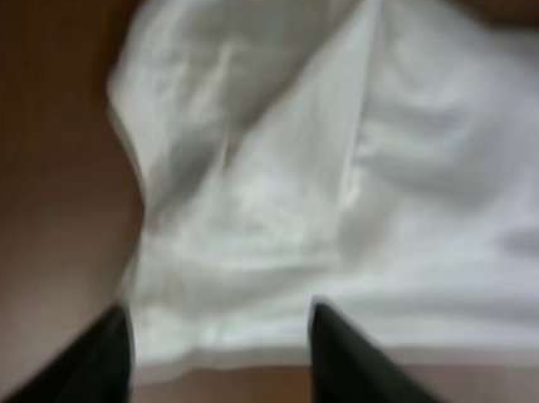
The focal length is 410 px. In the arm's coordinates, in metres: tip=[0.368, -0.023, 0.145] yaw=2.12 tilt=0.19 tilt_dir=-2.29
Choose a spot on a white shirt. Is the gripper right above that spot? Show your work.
White shirt: at (348, 165)
Where the gripper would land: (236, 162)
Gap right in the picture ≈ 0.067 m
Gap up in the picture ≈ 0.000 m
Picture right, in the arm's axes = (cos(yaw), sin(yaw)) = (cos(2.12), sin(2.12)) = (-0.522, 0.853)
Picture up, in the arm's axes = (-sin(yaw), cos(yaw)) = (-0.853, -0.522)
Move = gap right · picture right + gap up · picture up = 0.067 · (-0.522, 0.853) + 0.000 · (-0.853, -0.522) = (-0.035, 0.057) m
Goal = tip + move = (0.368, -0.023) + (-0.035, 0.057) = (0.333, 0.034) m
Distance to move = √((-0.035)² + 0.057²) = 0.067 m
Lined up (within 0.02 m)? 0.067 ≥ 0.02, so no
